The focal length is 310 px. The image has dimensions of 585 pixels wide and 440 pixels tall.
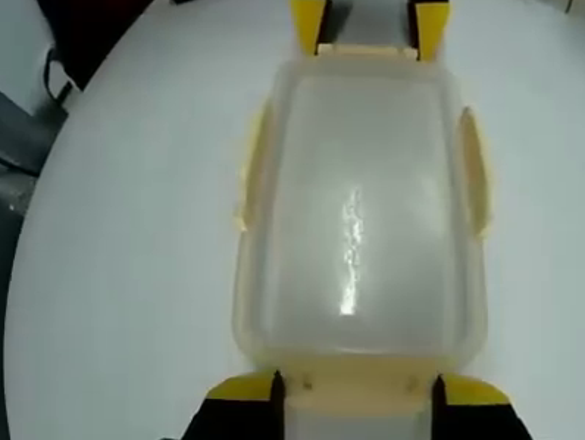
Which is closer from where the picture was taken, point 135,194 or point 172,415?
point 172,415

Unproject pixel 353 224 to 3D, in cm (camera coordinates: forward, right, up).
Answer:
(13.9, 2.8, -0.2)

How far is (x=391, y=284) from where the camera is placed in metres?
0.125

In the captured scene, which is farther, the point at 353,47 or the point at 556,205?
the point at 353,47

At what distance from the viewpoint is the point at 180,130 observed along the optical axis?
185mm

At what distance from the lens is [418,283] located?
12.3cm

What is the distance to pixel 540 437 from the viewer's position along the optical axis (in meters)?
0.084

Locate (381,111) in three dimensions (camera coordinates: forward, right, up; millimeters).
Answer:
(161, 47, 61)

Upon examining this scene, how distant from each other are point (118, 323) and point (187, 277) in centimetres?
5.2

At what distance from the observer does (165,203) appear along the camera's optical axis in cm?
16.5

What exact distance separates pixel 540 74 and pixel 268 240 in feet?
0.755

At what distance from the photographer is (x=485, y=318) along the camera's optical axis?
0.371ft

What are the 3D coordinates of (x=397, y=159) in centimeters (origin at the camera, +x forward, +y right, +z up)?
(14.8, 5.2, 3.1)

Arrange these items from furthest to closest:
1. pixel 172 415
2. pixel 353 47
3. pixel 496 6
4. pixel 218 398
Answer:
1. pixel 496 6
2. pixel 353 47
3. pixel 172 415
4. pixel 218 398

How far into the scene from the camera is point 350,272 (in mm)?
131

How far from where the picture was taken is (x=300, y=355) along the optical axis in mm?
123

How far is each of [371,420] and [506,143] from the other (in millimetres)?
163

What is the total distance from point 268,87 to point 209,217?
90 mm

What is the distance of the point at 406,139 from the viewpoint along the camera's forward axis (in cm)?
15.1

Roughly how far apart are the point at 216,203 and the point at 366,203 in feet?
0.248

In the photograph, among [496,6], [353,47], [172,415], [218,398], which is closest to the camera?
[218,398]

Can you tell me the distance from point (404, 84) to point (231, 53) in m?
0.129

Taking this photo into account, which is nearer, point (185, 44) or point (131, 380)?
point (131, 380)
